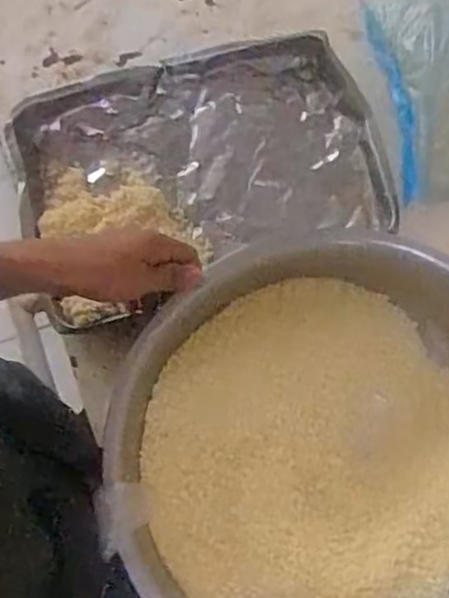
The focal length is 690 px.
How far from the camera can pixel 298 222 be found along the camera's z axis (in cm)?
76.0

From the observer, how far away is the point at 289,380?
67.2cm

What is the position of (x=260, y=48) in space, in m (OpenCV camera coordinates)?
(0.043, -0.293, 0.817)

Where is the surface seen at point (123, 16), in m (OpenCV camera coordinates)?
(-0.122, -0.344, 0.857)

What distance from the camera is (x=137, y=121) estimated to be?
2.641 feet

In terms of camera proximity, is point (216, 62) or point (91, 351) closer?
point (91, 351)

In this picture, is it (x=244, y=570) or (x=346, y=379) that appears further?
(x=346, y=379)

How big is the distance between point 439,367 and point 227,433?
0.222 metres

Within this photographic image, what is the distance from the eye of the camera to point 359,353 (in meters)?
0.688

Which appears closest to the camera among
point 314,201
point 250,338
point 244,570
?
point 244,570

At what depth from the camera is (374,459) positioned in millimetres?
674

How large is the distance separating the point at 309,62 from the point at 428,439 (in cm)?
45.1

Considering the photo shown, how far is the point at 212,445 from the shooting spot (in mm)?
631

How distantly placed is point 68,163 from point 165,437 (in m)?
0.352

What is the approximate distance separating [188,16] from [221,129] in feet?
0.539

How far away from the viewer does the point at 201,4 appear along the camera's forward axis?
0.862 meters

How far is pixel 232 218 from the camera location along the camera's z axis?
769mm

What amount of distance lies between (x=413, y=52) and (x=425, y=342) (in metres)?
0.336

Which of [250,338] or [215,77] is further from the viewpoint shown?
[215,77]

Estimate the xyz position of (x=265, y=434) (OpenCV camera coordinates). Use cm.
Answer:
(3.9, 13.0, 65.3)

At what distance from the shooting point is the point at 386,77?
2.578ft

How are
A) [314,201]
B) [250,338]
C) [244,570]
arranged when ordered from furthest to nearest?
[314,201], [250,338], [244,570]

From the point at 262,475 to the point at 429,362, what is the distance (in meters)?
0.202
